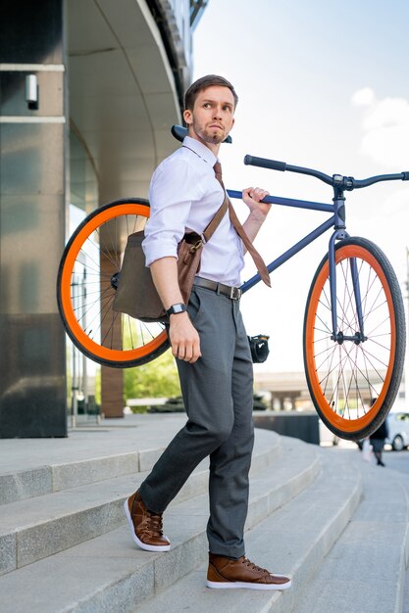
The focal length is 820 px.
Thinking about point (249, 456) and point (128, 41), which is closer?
point (249, 456)

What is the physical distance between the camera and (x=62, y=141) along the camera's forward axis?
8.65 meters

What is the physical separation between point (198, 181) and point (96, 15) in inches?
300

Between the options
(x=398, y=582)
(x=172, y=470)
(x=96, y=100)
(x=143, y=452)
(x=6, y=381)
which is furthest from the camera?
(x=96, y=100)

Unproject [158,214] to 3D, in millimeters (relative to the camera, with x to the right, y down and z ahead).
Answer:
(-182, -362, 3234)

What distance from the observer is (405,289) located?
57.0 meters

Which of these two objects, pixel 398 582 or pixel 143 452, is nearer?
pixel 398 582

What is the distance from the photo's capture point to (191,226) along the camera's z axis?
11.1ft

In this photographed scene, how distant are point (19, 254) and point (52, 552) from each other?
17.7 feet

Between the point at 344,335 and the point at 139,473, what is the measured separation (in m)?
2.50

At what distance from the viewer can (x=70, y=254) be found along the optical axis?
450cm

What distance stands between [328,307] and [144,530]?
1347 mm

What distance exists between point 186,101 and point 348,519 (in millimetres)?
4479

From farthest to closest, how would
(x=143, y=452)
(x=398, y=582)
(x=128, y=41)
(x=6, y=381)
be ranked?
1. (x=128, y=41)
2. (x=6, y=381)
3. (x=143, y=452)
4. (x=398, y=582)

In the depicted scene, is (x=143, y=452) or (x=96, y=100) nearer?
(x=143, y=452)

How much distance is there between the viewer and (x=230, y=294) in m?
3.41

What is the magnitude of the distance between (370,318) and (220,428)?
95 centimetres

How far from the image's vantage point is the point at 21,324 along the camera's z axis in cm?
851

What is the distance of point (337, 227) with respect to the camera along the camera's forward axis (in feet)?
12.9

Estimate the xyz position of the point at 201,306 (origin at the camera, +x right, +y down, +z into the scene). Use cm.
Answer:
(-1, 0, 330)

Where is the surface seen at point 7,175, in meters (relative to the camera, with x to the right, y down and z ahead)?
(-2.07, -1.37, 8.59)

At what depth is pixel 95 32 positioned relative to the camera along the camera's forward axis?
10688 mm

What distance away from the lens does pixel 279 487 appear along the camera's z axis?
641 cm
